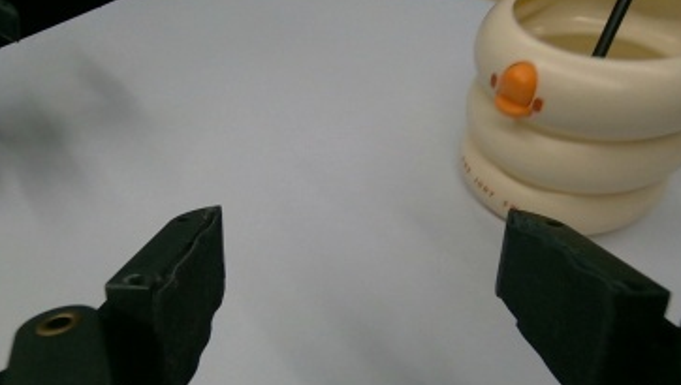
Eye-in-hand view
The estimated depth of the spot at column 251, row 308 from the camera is 21 cm.
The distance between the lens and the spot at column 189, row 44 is 41 cm.
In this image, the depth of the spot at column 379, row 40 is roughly 36 cm.
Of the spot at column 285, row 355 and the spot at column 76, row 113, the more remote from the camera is the spot at column 76, row 113.
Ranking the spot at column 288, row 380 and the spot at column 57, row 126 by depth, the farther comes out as the spot at column 57, row 126.
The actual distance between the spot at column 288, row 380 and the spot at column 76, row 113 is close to 32 cm.
